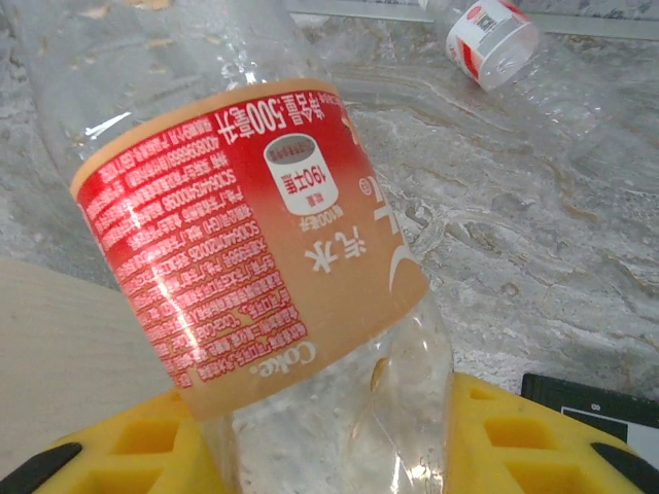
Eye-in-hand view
Does the gap between the lens and the red-labelled bottle at x=258, y=248 exceed 10 centimetres? -> no
Does the gap between the lens and pixel x=589, y=279 exceed 66 centimetres? -> no
Does the gap between the lens and pixel x=328, y=276 exceed 4.4 centimetres? -> yes
Does the gap between the lens and pixel x=491, y=144 exceed 58 centimetres? -> no
Does the gap between the lens and pixel x=610, y=401 exceed 20 centimetres? -> yes
Does the gap between the lens and pixel x=226, y=433 exceed 10 centimetres? -> no
depth from camera for pixel x=309, y=137
Give it in cm. -> Looks like 7.1 centimetres.
Give the 3D distance separating pixel x=309, y=137 and the red-labelled bottle at x=258, y=248. Give it in cm. -> I'd say 2.2 centimetres.
